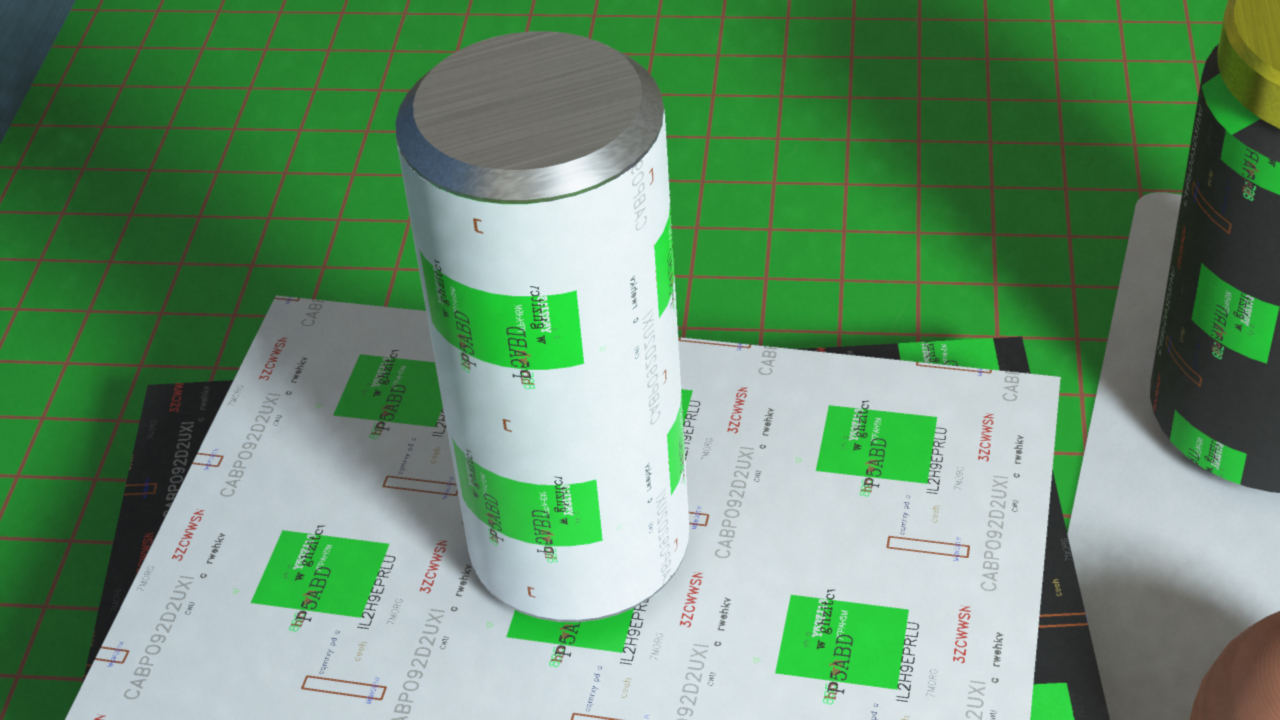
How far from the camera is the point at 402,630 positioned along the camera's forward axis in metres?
0.47

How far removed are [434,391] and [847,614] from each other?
0.13 metres

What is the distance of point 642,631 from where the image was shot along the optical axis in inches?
18.50

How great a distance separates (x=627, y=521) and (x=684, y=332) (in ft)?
0.54

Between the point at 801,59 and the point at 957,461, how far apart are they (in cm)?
23.9

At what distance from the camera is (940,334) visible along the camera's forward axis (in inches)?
23.63

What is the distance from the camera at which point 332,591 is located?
19.05 inches

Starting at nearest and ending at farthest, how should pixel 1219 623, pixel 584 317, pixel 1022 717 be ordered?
pixel 584 317
pixel 1022 717
pixel 1219 623

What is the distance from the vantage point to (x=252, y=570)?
49.0 cm

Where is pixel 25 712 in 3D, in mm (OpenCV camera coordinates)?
(-157, 90, 519)

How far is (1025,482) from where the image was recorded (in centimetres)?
49.6

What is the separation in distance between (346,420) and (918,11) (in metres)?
0.30

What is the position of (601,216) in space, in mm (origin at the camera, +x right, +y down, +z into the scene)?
(-7, -27, 388)

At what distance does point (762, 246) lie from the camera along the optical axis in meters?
0.63

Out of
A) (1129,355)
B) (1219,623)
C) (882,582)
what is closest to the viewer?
(882,582)

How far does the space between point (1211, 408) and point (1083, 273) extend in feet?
0.31

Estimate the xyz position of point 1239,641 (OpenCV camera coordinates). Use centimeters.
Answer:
(13.3, 6.2, 44.9)

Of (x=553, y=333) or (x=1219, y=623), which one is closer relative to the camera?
(x=553, y=333)

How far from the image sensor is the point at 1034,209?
2.095 ft

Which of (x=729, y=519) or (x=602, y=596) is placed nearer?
(x=602, y=596)

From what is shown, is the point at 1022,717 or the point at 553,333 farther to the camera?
the point at 1022,717

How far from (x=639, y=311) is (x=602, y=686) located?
9.7cm

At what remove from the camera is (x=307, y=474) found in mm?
512
